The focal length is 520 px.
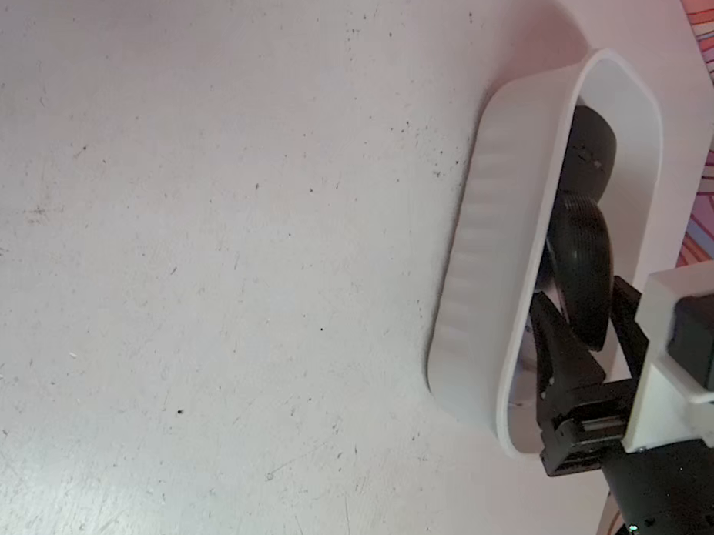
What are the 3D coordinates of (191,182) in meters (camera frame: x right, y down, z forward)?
(-0.076, -0.036, 0.226)

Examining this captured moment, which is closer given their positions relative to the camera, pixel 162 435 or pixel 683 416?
pixel 162 435

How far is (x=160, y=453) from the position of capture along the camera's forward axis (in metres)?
0.23

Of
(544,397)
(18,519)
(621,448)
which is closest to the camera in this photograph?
(18,519)

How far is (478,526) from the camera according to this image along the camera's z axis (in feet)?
1.55

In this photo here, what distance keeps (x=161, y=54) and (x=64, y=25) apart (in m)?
0.04

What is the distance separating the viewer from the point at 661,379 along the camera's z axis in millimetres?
293

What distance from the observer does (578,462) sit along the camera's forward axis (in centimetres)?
33.7

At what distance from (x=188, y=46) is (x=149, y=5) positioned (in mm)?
22

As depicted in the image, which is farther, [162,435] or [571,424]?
[571,424]

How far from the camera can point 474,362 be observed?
0.34 meters

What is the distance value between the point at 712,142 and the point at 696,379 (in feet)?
2.28

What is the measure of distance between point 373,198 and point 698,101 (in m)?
0.57

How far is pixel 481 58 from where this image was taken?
0.38 metres

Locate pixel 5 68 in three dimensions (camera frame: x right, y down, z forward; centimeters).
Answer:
(-12.5, -6.7, 16.6)

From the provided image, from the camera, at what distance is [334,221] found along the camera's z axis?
0.30m

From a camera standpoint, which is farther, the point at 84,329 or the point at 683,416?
the point at 683,416

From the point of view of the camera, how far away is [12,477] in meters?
0.18

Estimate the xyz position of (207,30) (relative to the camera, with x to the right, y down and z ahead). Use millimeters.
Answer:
(-67, -97, 224)

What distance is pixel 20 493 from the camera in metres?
0.18

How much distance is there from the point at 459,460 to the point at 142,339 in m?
0.30

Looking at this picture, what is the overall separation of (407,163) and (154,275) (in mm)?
179

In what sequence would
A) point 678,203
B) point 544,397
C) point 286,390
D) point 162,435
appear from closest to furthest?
point 162,435 → point 286,390 → point 544,397 → point 678,203
